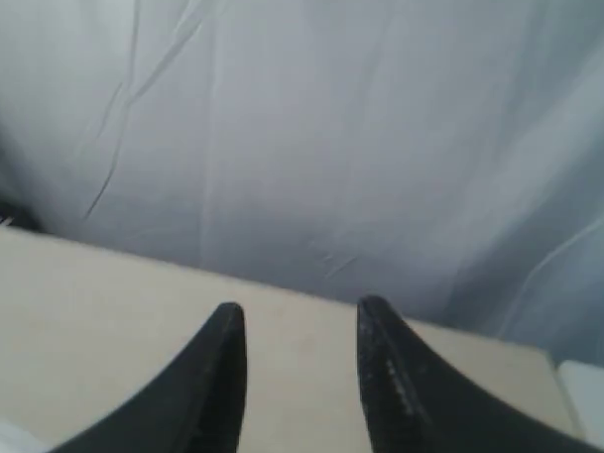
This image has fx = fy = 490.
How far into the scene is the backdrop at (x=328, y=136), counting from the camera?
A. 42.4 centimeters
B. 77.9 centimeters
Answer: B. 77.9 centimeters
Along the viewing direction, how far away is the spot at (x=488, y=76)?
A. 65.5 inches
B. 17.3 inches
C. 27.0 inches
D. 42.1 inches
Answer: C. 27.0 inches
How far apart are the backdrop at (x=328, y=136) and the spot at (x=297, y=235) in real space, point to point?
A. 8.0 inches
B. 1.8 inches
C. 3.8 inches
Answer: A. 8.0 inches
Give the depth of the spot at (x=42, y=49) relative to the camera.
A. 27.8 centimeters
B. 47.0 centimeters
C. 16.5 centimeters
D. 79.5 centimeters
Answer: D. 79.5 centimeters
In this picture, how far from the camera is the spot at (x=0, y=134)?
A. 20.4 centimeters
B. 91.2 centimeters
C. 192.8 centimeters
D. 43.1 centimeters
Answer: B. 91.2 centimeters
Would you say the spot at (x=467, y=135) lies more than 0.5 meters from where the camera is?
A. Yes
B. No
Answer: A. Yes
